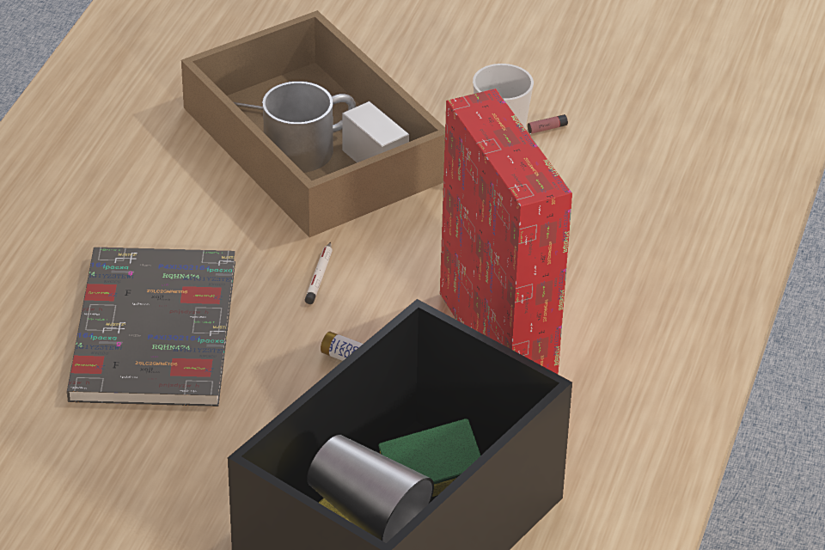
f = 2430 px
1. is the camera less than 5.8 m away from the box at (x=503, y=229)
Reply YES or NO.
YES
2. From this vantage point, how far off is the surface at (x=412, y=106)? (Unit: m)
2.96
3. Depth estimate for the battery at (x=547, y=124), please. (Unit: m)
3.04
